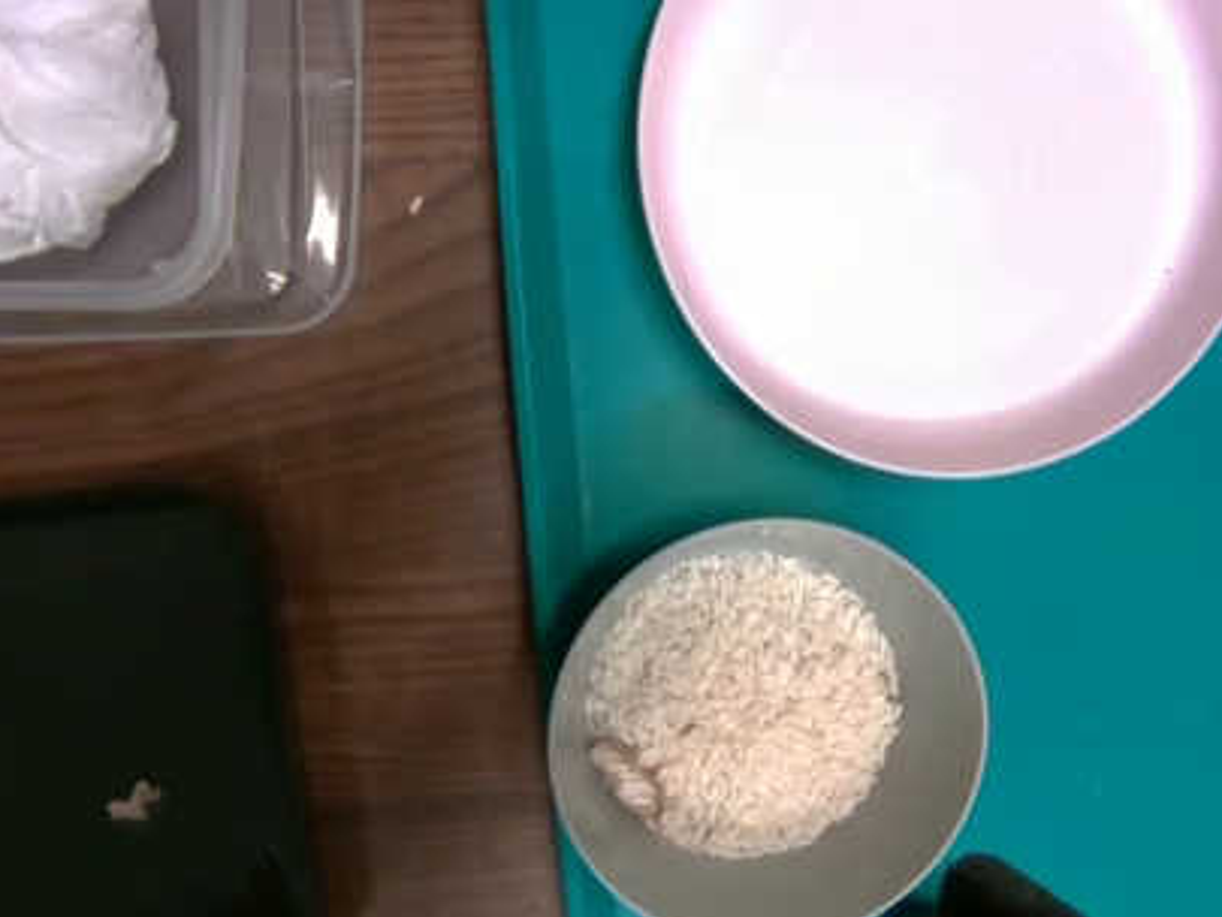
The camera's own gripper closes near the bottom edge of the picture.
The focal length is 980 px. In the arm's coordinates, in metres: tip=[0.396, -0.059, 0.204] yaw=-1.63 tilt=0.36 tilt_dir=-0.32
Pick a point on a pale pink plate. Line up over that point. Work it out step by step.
Pale pink plate: at (957, 179)
Going straight down, the gripper lands at: (554, 586)
Gap right in the image ≈ 0.120 m
Gap up in the image ≈ 0.121 m
Image right, in the arm's axes = (cos(yaw), sin(yaw)) = (cos(-1.63), sin(-1.63)) = (-0.059, -0.998)
Image up, in the arm's axes = (-sin(yaw), cos(yaw)) = (0.998, -0.059)
Move = gap right * image right + gap up * image up = 0.120 * (-0.059, -0.998) + 0.121 * (0.998, -0.059) = (0.114, -0.127) m
Target = tip + move = (0.396, -0.059) + (0.114, -0.127) = (0.510, -0.186) m
Length of the move = sqrt(0.114^2 + (-0.127)^2) = 0.171 m
Lined up to begin with (within 0.02 m)? 0.171 >= 0.02, so no
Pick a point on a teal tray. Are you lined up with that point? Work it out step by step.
Teal tray: at (1132, 562)
Going straight down, the gripper lands at: (554, 586)
Gap right in the image ≈ 0.187 m
Gap up in the image ≈ 0.006 m
Image right, in the arm's axes = (cos(yaw), sin(yaw)) = (cos(-1.63), sin(-1.63)) = (-0.059, -0.998)
Image up, in the arm's axes = (-sin(yaw), cos(yaw)) = (0.998, -0.059)
Move = gap right * image right + gap up * image up = 0.187 * (-0.059, -0.998) + 0.006 * (0.998, -0.059) = (-0.005, -0.187) m
Target = tip + move = (0.396, -0.059) + (-0.005, -0.187) = (0.391, -0.246) m
Length of the move = sqrt((-0.005)^2 + (-0.187)^2) = 0.187 m
Lined up (within 0.02 m)? 0.187 >= 0.02, so no
